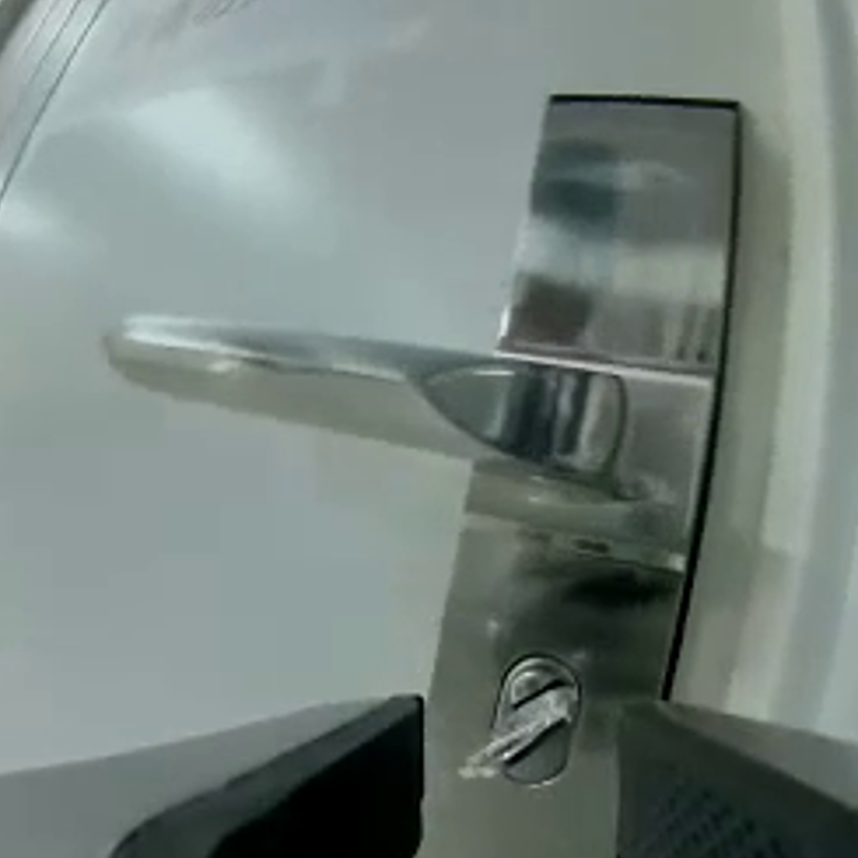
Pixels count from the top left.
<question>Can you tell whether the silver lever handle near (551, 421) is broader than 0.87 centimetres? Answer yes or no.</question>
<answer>Yes.</answer>
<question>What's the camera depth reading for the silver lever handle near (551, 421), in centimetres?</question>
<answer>It's 9.4 centimetres away.</answer>
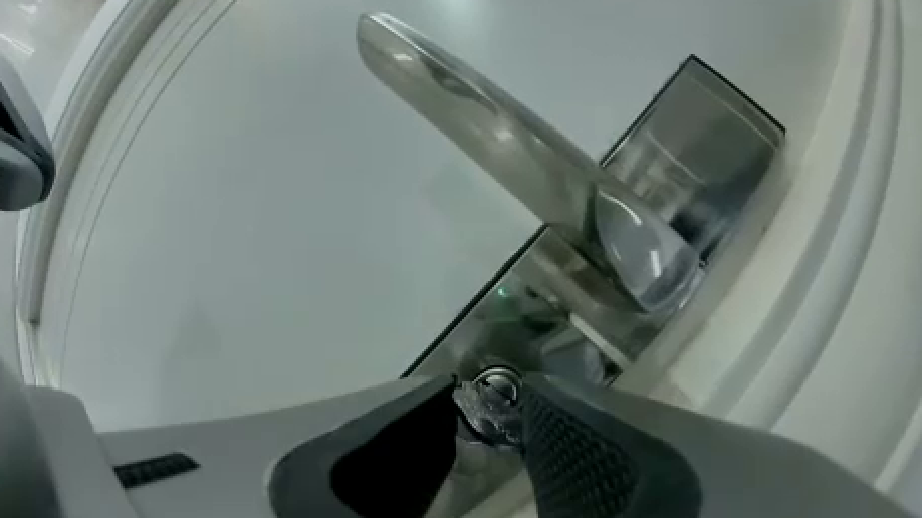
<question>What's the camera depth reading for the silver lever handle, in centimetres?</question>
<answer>It's 6.9 centimetres away.</answer>
